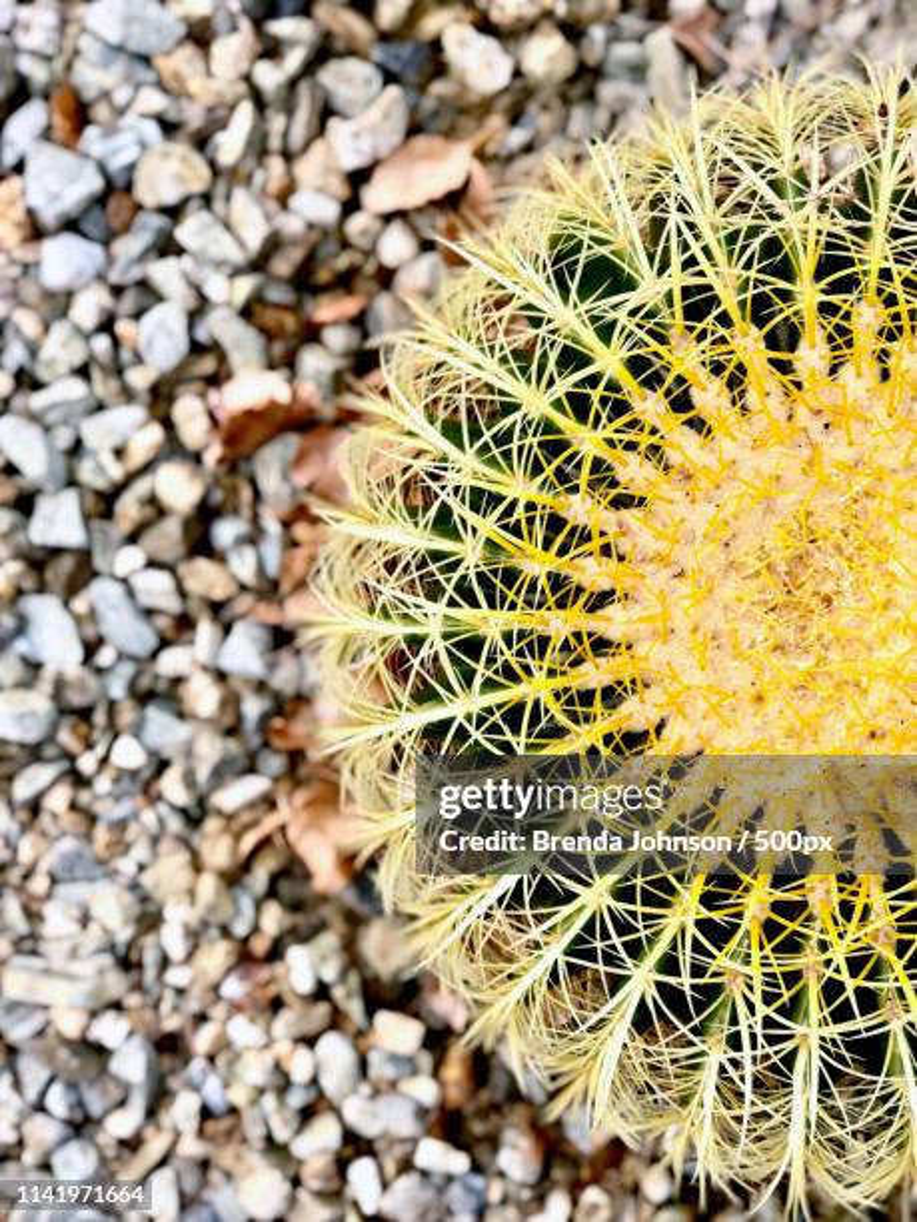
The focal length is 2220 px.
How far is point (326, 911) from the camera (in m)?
0.67
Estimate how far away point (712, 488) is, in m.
0.49
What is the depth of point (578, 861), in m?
0.51
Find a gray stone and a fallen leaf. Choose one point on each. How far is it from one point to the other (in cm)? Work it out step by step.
Gray stone: at (58, 184), depth ≈ 67.4 cm
Fallen leaf: at (322, 835), depth ≈ 66.4 cm
Offset across the image ≈ 21.3 cm
Depth offset = 67.4 - 66.4 = 1.0 cm
Total distance = √(offset across the image² + depth offset²) = √(21.3² + 1.0²) = 21.3 cm
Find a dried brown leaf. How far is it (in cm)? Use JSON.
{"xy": [418, 174], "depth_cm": 67.7}
